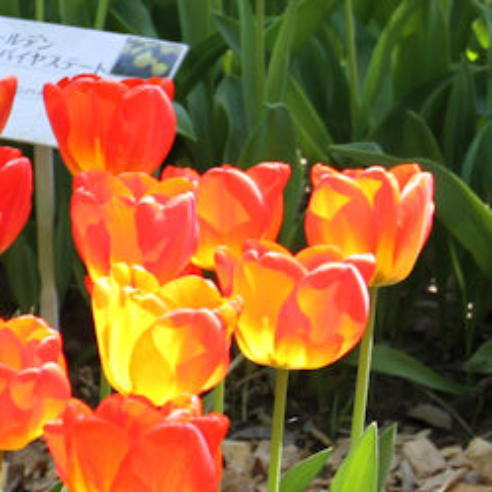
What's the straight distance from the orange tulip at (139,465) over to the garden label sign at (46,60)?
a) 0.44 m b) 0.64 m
b) 0.64 m
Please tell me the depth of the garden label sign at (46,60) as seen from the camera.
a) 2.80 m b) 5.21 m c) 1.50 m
c) 1.50 m
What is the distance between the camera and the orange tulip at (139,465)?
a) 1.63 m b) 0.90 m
b) 0.90 m
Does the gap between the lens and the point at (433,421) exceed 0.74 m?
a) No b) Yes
b) Yes
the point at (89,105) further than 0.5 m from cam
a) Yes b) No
a) Yes
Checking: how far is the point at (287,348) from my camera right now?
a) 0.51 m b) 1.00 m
b) 1.00 m
